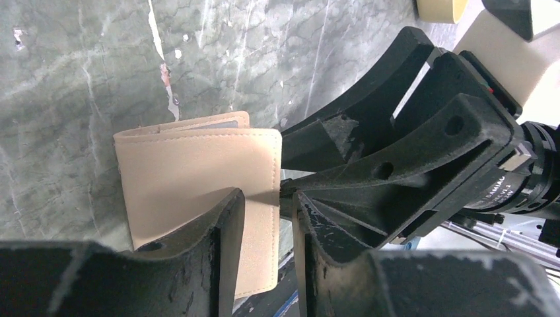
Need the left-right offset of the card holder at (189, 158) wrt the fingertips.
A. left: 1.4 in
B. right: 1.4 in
A
